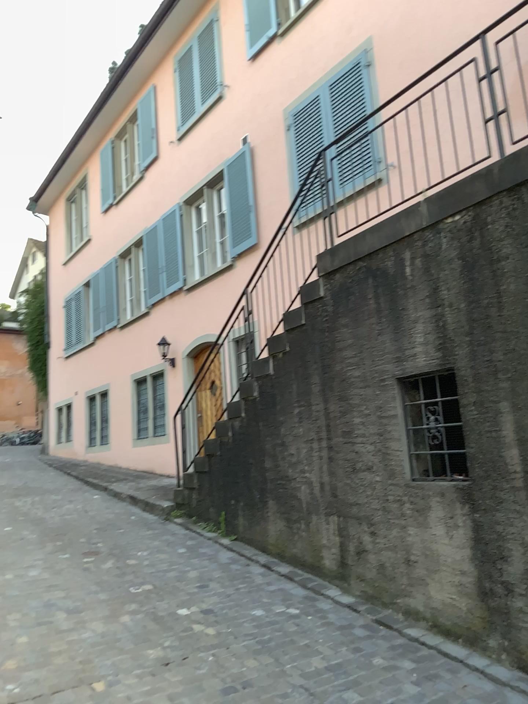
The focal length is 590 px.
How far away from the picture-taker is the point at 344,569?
4.62m

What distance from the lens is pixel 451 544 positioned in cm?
375

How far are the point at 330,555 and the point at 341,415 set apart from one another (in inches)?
45.2

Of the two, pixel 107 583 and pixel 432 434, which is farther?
pixel 107 583

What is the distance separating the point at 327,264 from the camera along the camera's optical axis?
4.88 metres

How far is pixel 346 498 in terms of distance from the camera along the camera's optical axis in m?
4.62

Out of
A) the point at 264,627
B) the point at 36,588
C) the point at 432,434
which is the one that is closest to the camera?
the point at 264,627

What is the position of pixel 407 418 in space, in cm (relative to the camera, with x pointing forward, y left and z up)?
(427, -103, -50)

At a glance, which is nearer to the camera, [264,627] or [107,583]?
[264,627]

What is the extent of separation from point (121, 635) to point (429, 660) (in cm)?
189

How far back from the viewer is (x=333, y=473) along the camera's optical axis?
15.7 ft

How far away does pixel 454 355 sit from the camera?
12.4 ft

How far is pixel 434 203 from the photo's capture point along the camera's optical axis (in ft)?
13.0

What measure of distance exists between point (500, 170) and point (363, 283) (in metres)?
1.34

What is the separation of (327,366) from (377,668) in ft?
7.46

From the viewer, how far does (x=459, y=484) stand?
3701 millimetres

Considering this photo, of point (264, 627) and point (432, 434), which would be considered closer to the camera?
point (264, 627)

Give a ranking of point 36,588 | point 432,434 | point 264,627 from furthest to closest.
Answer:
point 36,588, point 432,434, point 264,627

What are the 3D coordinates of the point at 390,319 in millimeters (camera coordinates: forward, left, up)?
(4277, -915, 226)

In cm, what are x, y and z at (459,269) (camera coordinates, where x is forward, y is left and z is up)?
(377, -125, 52)

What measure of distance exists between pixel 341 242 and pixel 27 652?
358 centimetres

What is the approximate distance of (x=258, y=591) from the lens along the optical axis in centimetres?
457

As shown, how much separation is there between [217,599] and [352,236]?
297 cm
